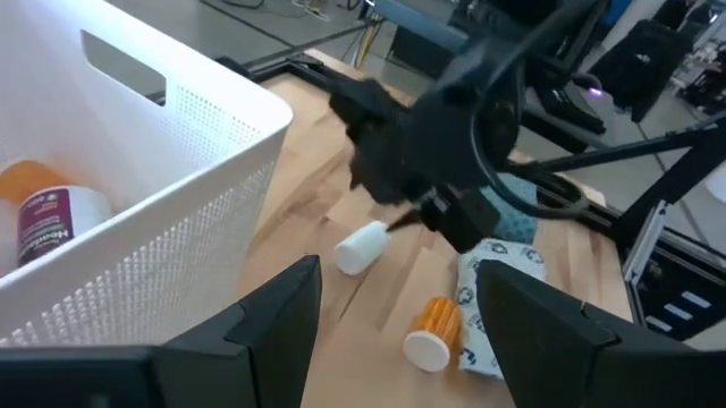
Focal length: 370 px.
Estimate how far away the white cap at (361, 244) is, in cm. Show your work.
True size ≈ 3.7 cm
Edge pixels: (353, 234), (372, 260)
Apparent size = √((372 − 353)² + (260 − 234)²) = 32 px
Depth = focal length × true size / apparent size = 370 × 3.7 / 32 = 42.8 cm
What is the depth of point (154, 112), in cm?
27.8
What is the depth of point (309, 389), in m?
0.321
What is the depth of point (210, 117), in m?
0.257
